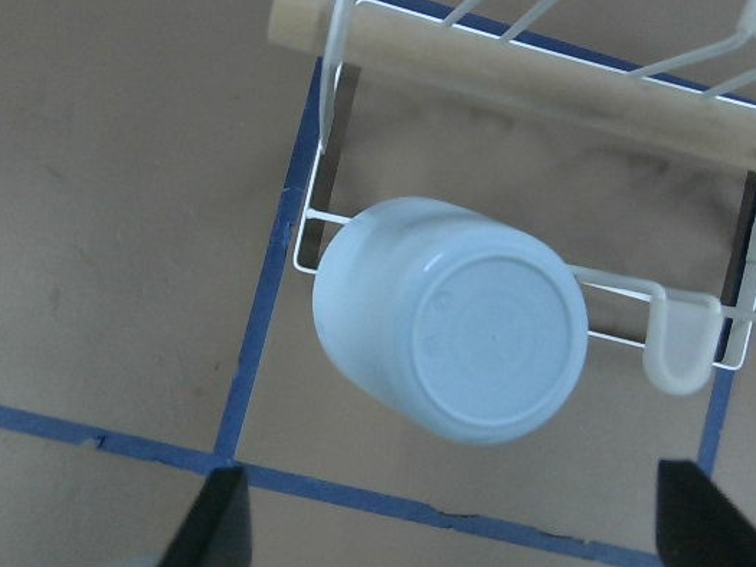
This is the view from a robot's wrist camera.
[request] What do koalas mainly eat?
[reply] Eucalyptus leaves
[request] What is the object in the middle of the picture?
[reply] It is a pale blue cup with its base facing the camera.
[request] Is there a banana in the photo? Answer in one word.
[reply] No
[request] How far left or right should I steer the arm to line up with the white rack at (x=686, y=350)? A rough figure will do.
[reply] Probably 65 millimetres to the right.
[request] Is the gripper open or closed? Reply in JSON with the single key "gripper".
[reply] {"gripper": "open"}
